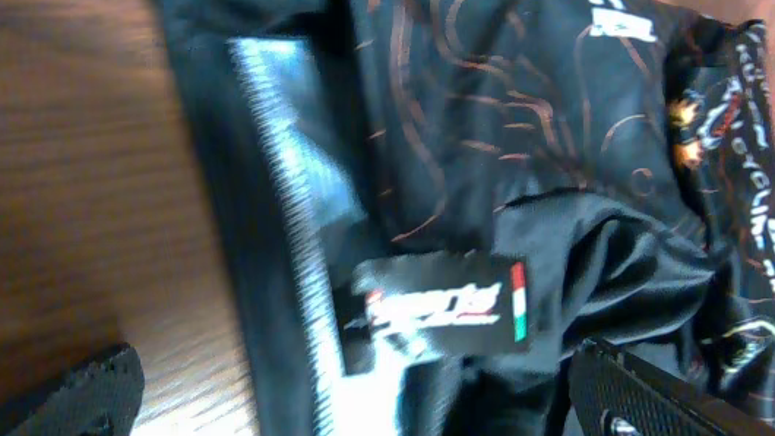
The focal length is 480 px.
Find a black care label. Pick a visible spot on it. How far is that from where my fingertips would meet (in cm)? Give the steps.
Where the fingertips would meet: at (349, 366), depth ≈ 9.5 cm
Black care label: at (436, 302), depth ≈ 12.4 cm
Forward = object depth - fingertip depth = 12.4 - 9.5 = 2.9 cm
Right of the fingertips ≈ 2.2 cm
Down from the fingertips ≈ -0.7 cm
Distance = sqrt(forward^2 + right^2 + down^2) = sqrt(2.9^2 + 2.2^2 + (-0.7)^2) = 3.7 cm
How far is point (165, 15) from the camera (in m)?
0.10
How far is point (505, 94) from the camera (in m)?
0.16
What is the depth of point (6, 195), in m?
0.08
